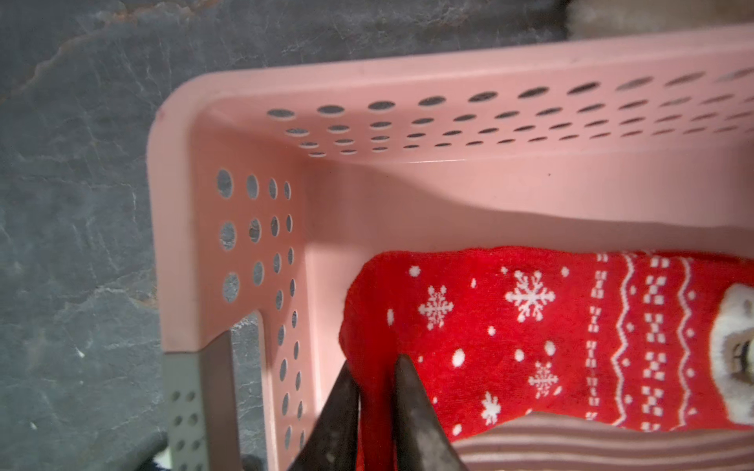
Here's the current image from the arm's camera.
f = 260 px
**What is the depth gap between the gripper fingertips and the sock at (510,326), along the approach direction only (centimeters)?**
3.1 cm

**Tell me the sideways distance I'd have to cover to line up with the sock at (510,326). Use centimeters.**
Right by 6.5 cm

